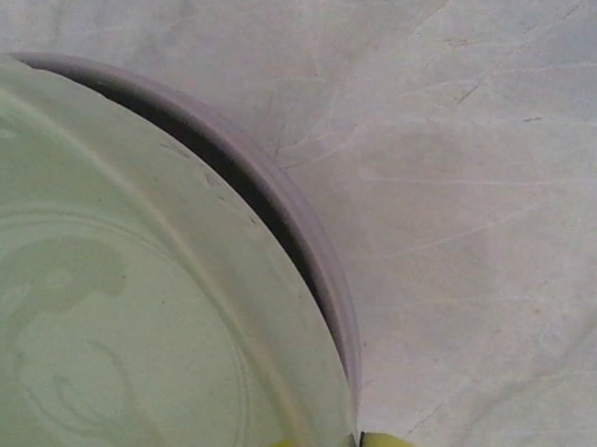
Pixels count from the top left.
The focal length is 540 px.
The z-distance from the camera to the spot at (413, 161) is 0.172 meters.
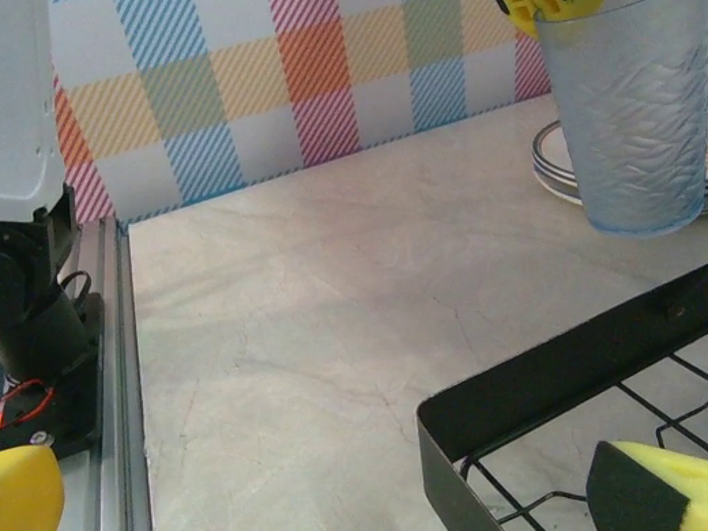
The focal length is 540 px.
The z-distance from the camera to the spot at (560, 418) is 0.306 meters.
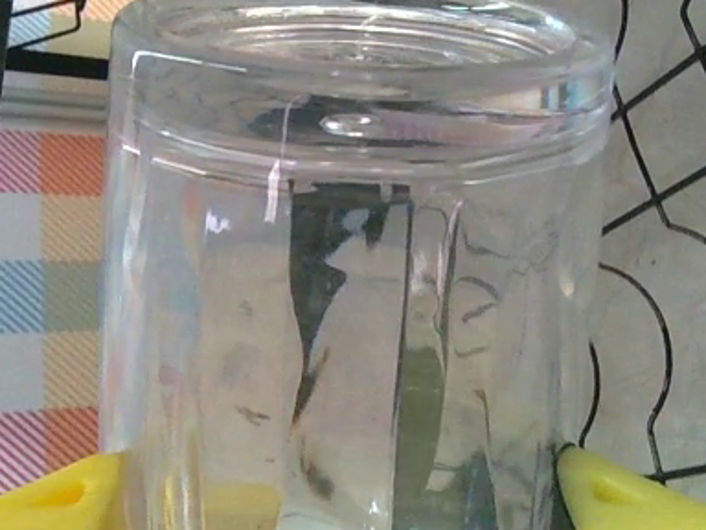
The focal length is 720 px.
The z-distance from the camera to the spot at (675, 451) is 0.282 meters.
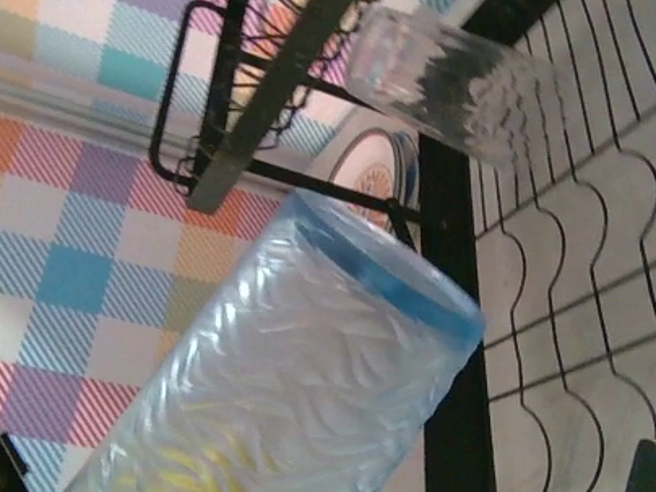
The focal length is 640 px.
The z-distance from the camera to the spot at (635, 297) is 0.352 meters.
